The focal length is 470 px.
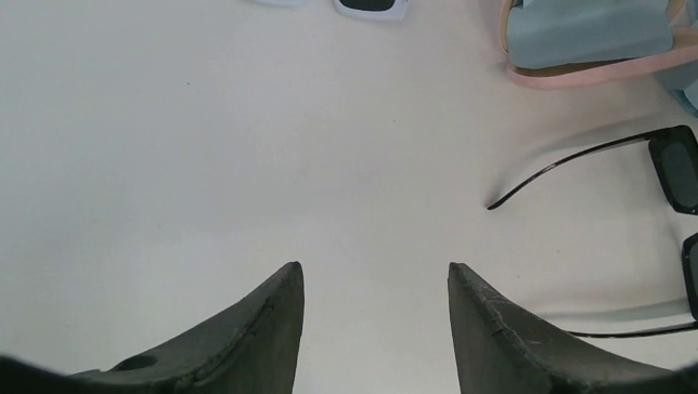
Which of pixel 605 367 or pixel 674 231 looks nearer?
pixel 605 367

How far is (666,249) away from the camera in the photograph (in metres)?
0.343

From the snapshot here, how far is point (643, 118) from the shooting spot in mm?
365

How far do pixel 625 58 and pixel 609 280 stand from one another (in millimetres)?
179

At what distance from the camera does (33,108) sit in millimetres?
383

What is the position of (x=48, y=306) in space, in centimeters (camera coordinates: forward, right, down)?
(35.0, -21.9, 8.0)

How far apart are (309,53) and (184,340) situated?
330 millimetres

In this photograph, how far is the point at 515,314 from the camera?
96 millimetres

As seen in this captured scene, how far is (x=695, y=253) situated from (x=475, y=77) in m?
0.214

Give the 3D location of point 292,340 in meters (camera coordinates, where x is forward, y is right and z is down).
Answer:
(0.123, -0.015, 0.038)

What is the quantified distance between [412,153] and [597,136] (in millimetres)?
150

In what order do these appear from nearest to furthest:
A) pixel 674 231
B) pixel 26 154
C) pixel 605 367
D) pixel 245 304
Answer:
pixel 605 367, pixel 245 304, pixel 674 231, pixel 26 154

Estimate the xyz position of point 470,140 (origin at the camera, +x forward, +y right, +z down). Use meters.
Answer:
(0.366, 0.097, -0.045)

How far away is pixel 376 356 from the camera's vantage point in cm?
33.4

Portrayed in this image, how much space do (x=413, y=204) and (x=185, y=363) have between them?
0.295 meters

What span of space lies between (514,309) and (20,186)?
0.394 metres

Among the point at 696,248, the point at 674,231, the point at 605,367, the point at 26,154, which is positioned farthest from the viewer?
the point at 26,154

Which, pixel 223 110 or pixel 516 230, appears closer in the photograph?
pixel 516 230

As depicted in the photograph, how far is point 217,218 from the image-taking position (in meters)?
0.360

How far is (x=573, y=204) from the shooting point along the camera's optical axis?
1.157 ft

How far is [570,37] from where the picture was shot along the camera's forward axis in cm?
36.8

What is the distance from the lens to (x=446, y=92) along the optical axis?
0.375m

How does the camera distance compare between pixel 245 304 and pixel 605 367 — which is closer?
pixel 605 367
